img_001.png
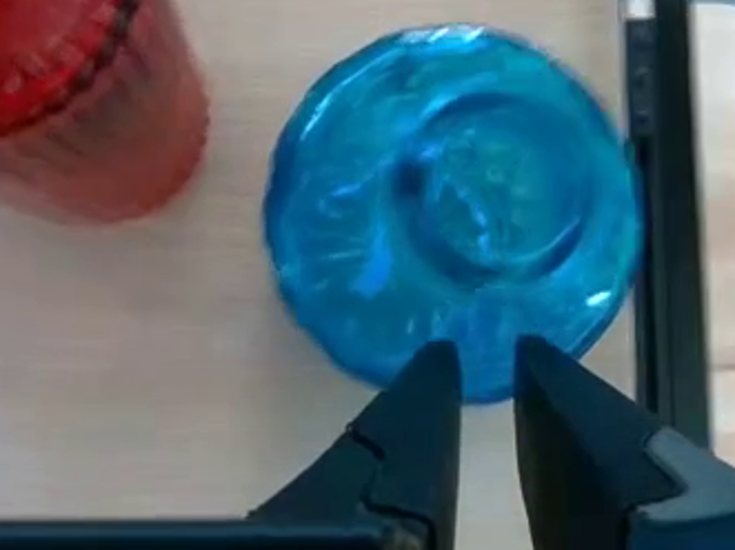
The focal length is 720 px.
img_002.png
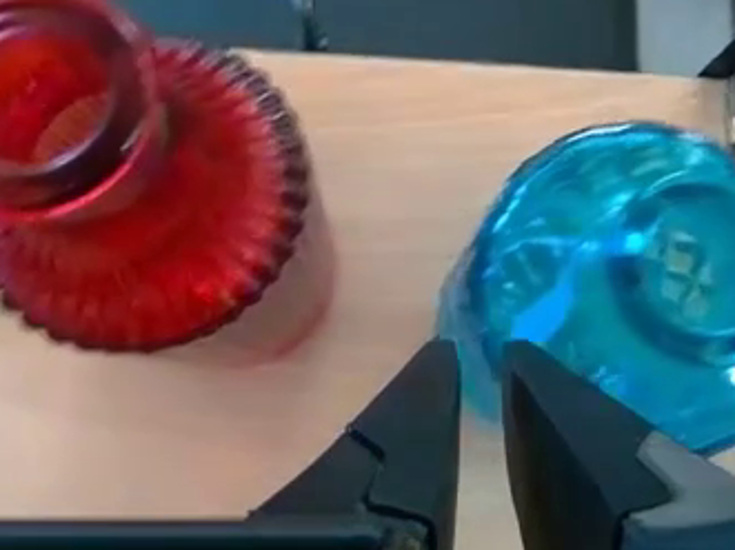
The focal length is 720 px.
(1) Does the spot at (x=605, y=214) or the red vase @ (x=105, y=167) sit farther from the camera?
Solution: the spot at (x=605, y=214)
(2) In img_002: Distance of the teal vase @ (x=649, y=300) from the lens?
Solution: approximately 114 mm
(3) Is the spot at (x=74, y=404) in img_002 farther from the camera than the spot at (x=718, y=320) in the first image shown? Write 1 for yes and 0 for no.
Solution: 0
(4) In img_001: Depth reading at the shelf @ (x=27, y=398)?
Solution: approximately 189 mm
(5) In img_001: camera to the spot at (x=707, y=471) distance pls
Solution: approximately 64 mm
